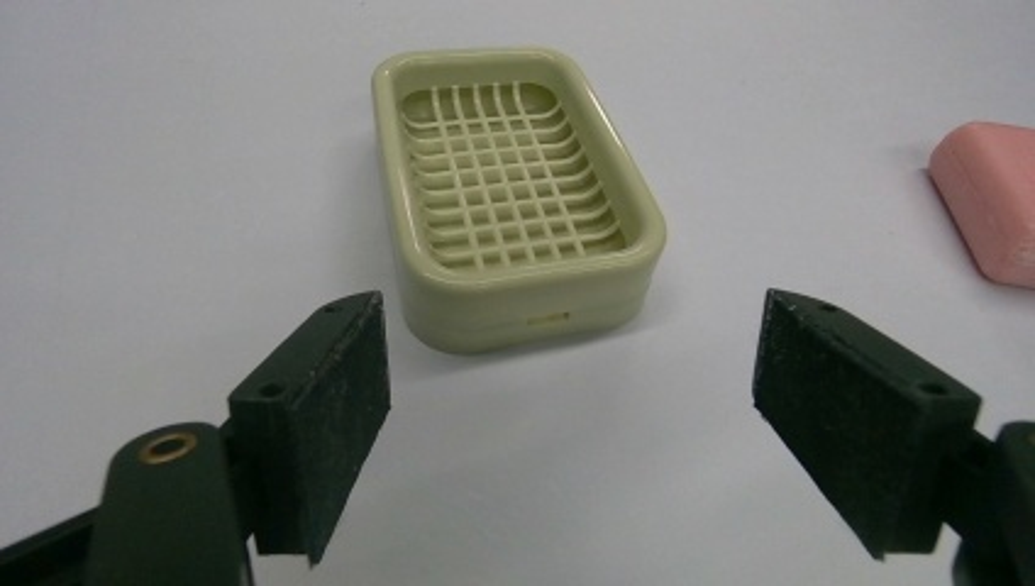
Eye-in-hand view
- If I push the soap bar from its right side, will it move away from the centre or toward the centre of the photo?
1. away from the centre
2. toward the centre
- 2.
- If the gripper is at the image centre, which way, right or left, must it move in the image to reach the soap bar?
1. right
2. left
- 1.
